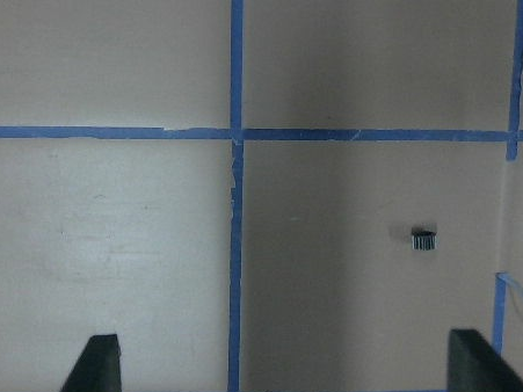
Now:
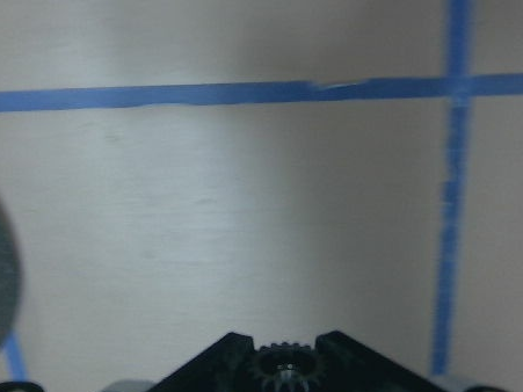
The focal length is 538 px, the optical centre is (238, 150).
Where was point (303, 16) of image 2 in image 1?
[155, 94]
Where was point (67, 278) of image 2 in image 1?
[10, 245]
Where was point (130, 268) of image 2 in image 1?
[50, 239]
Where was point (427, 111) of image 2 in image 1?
[221, 147]
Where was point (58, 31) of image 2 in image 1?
[27, 95]
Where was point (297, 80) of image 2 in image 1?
[152, 127]
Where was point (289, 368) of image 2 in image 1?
on the gripper
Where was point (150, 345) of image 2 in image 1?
[57, 296]
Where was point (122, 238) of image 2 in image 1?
[48, 218]
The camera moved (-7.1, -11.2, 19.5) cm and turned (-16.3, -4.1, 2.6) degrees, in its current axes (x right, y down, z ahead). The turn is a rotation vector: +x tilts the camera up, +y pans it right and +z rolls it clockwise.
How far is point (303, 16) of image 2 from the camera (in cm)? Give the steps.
In image 1: (155, 94)
Lens distortion: small
With the camera's turn undone = (155, 94) rotated by (16.3, 4.1, -2.6) degrees = (183, -65)
Parallax in x = 183 − 303 = -120 px
Pixels from centre = 183 − 238 = -55 px
Depth = (focal length × move right − pixels from centre × move ahead) ÷ parallax = (538 × (-7.1) − (-55) × 19.5) ÷ (-120) = (-3819.8 − (-1072.5)) ÷ (-120) = -2747.3 ÷ (-120) = 22.9 cm
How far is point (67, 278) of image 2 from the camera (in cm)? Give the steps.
In image 1: (10, 245)
Lens distortion: small
With the camera's turn undone = (10, 245) rotated by (16.3, 4.1, -2.6) degrees = (58, 99)
Parallax in y = 99 − 278 = -179 px
Pixels from centre = 99 − 150 = -51 px
Depth = (focal length × move down − pixels from centre × move ahead) ÷ parallax = (538 × (-11.2) − (-51) × 19.5) ÷ (-179) = (-6025.6 − (-994.5)) ÷ (-179) = -5031.1 ÷ (-179) = 28.1 cm
